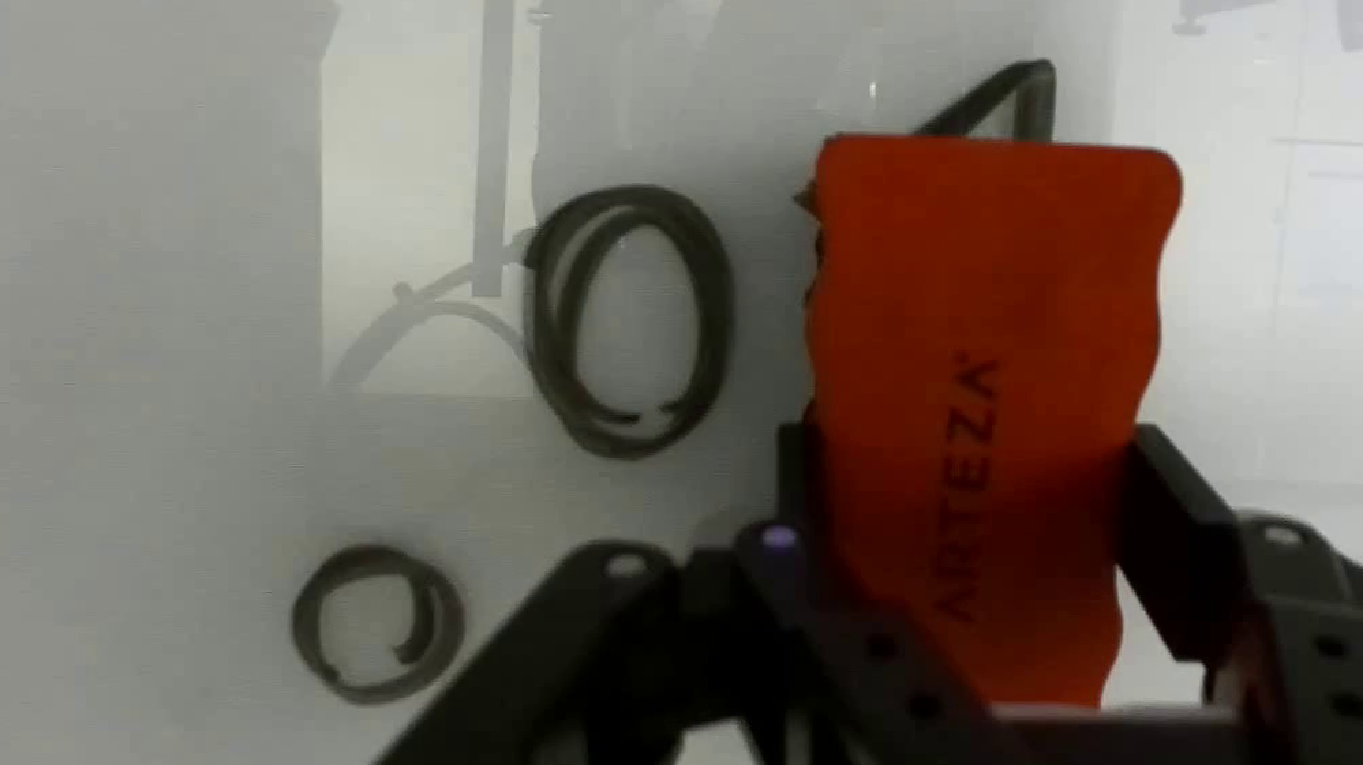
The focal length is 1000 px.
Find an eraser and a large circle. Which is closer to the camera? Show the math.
Eraser: pixel (1007, 332), depth ≈ 15.2 cm
Large circle: pixel (715, 303), depth ≈ 19.2 cm
Comparison: 15.2 < 19.2
Closer to the camera: eraser
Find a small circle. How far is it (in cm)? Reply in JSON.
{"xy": [307, 627], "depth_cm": 20.0}
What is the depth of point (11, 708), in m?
0.20
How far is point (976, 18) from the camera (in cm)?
18.8
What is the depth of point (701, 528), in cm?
20.2
